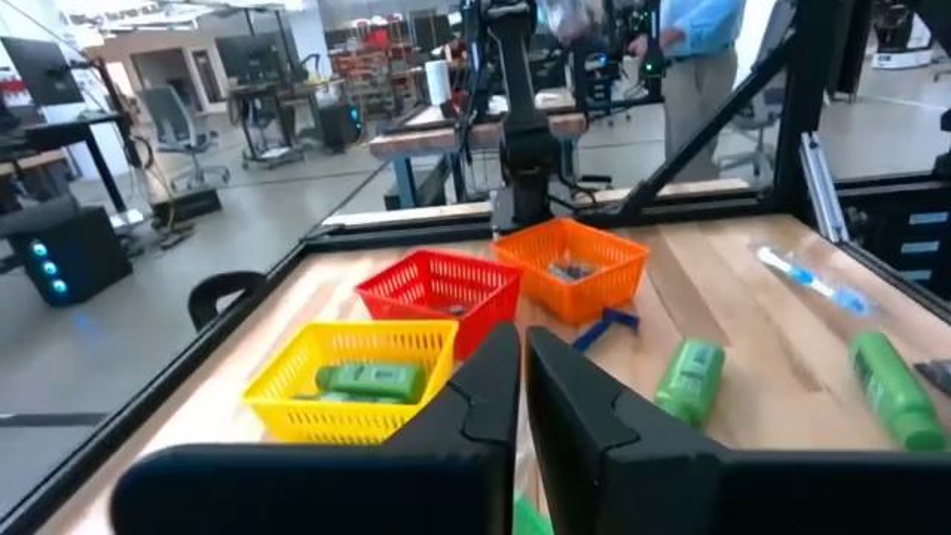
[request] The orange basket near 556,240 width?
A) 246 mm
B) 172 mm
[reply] B
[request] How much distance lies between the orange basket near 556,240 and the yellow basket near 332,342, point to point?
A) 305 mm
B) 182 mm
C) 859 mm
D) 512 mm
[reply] A
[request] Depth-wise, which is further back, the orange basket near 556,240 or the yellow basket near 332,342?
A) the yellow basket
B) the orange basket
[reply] B
